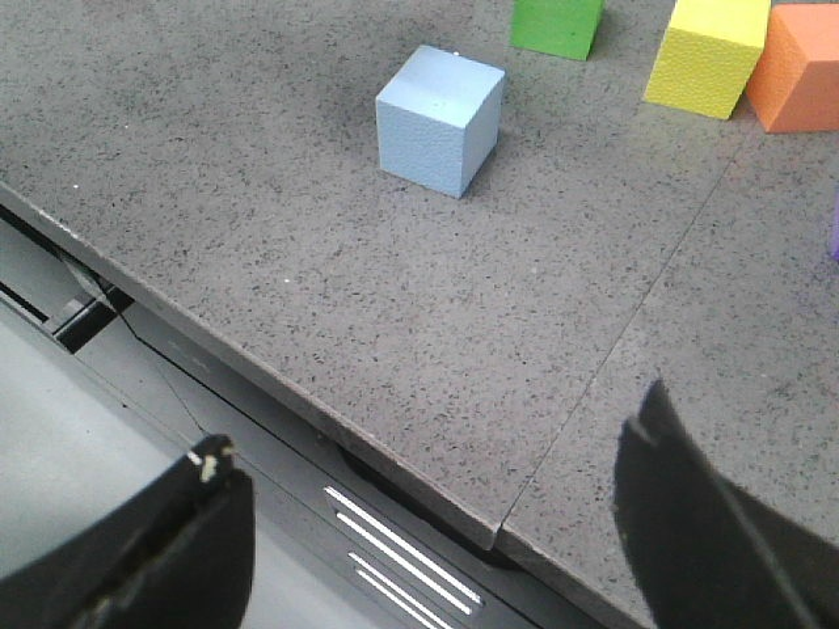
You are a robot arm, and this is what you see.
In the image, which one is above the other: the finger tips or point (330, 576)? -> the finger tips
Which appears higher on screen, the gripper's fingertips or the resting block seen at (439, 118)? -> the resting block seen at (439, 118)
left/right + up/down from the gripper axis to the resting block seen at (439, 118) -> 0.3 inches to the right / 1.5 inches up
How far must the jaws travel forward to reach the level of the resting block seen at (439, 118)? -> 11.4 inches
